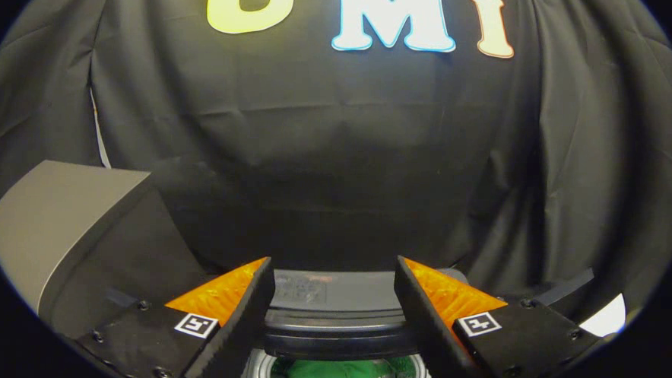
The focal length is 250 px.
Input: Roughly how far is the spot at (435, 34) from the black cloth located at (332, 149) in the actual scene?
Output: approximately 0.514m
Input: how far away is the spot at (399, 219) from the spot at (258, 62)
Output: approximately 0.769m
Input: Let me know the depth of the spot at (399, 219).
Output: approximately 0.879m
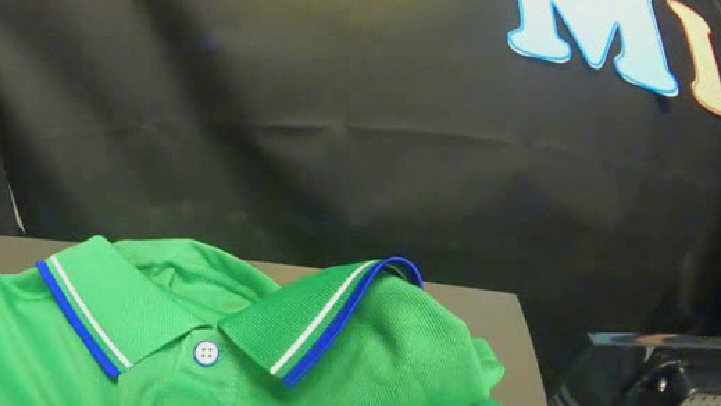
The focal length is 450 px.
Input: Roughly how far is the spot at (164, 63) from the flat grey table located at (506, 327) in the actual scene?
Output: approximately 0.630m
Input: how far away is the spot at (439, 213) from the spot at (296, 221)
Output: approximately 0.257m
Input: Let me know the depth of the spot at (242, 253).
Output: approximately 0.803m
